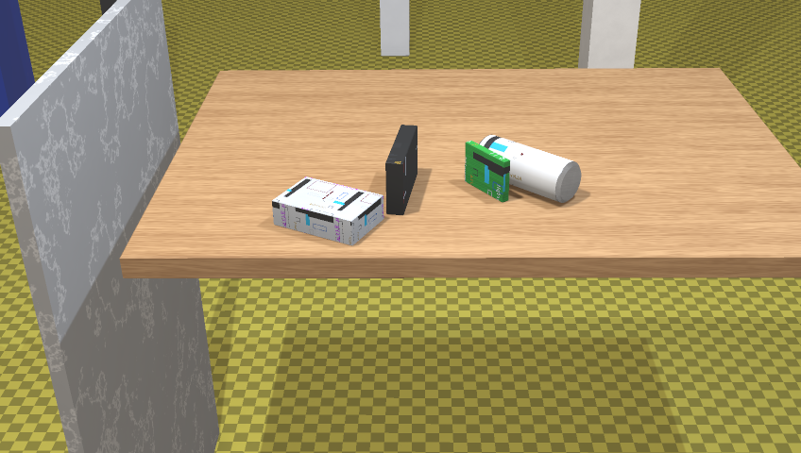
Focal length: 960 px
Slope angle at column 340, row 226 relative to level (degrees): 90
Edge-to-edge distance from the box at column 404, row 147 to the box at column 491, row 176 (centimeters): 6.4
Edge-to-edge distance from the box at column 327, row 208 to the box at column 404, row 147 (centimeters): 1.2
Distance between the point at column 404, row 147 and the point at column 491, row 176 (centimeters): 11.5
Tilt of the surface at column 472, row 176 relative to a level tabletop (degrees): 90
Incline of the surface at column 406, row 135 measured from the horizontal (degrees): 1
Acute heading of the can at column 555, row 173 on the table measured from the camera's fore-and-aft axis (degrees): 47
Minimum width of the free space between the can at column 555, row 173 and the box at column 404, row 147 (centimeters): 7.4
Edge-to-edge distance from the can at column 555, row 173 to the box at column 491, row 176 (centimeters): 0.5
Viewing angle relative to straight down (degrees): 61
